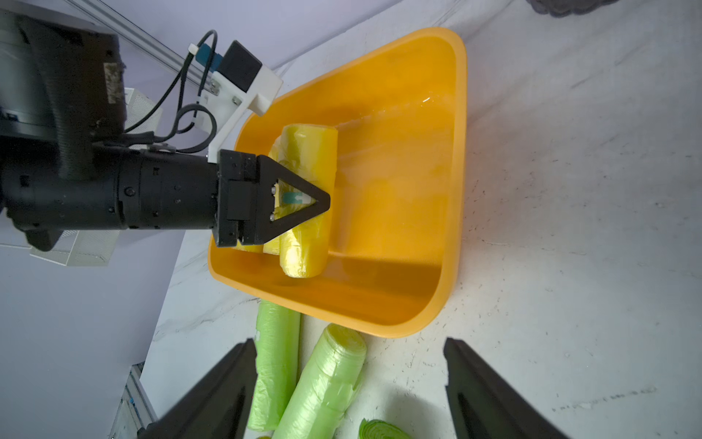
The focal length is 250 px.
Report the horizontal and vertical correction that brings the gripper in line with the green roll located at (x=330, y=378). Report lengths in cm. Left by 1.6 cm; down by 13.2 cm
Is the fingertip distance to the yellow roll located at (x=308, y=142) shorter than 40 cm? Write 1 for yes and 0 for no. 1
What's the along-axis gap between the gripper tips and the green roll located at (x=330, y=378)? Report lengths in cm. 7.3 cm
